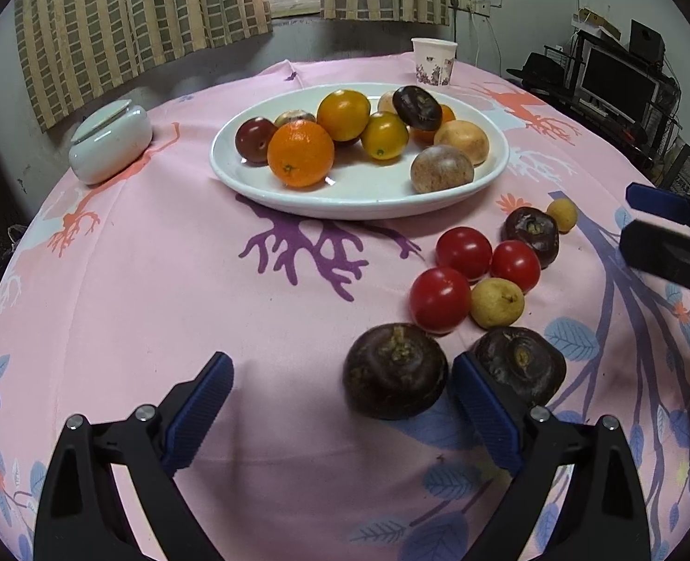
(1) What depth does the camera see point (471, 434) at? Use m. Roughly is fine. Tell me briefly.
Solution: Approximately 0.10m.
(2) How far back from the lens is point (493, 414)? Use m. Roughly is fine. Tell me briefly.
Solution: Depth: 0.07m.
(3) Seen from the camera, which is farther off, point (492, 217) or point (474, 68)? Answer in a sentence.
Solution: Point (474, 68) is deeper.
(4) Does the camera see point (418, 32) at a greater distance than point (359, 246)? (Y/N)
Solution: Y.
